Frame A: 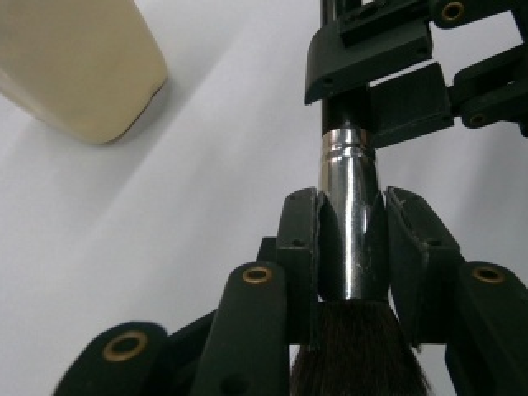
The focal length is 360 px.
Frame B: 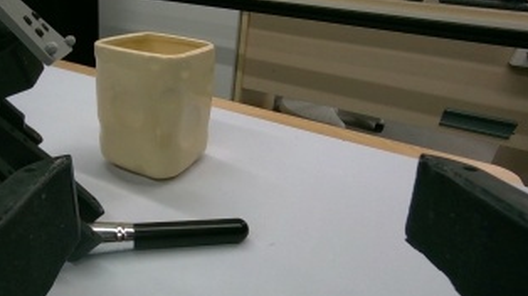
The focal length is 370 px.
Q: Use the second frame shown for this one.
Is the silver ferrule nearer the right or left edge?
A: Left
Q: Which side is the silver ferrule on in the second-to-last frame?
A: Right
